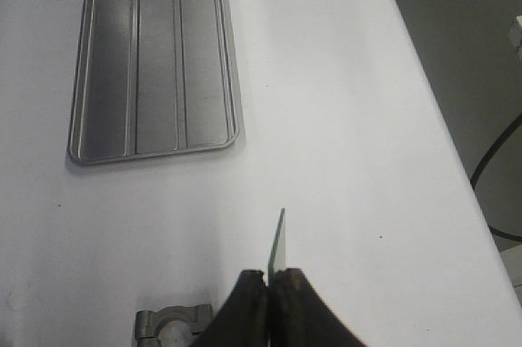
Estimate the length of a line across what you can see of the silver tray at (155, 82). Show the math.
Actual size ~ 15.1 cm
Edge pixels: (75, 81), (235, 81)
Size in pixels = 235 - 75 = 160 px
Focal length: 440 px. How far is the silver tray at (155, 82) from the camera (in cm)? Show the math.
Distance from the camera = focal length * actual size / size in pixels = 440 * 15.1 / 160 = 41.5 cm
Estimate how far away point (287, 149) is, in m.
0.388
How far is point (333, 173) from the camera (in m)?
0.373
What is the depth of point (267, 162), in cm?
38.2
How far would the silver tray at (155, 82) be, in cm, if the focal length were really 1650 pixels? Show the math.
Distance from the camera = focal length * actual size / size in pixels = 1650 * 15.1 / 160 = 155.7 cm
